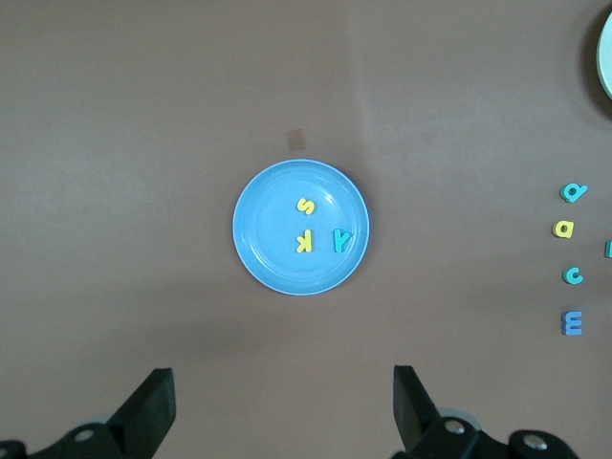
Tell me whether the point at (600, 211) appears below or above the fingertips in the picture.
Above.
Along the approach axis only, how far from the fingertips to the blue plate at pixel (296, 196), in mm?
About 397 mm.
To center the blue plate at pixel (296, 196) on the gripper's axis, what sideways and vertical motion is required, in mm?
8 mm to the left, 83 mm up.
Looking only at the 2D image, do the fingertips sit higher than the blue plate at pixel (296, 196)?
No.
